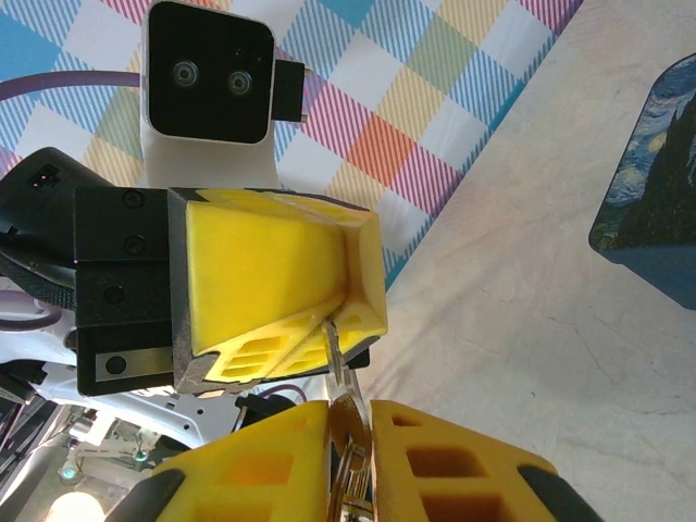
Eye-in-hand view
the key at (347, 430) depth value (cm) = 8.6
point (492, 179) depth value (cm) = 56.5
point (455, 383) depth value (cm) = 40.8
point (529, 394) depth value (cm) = 32.0
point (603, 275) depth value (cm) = 31.6
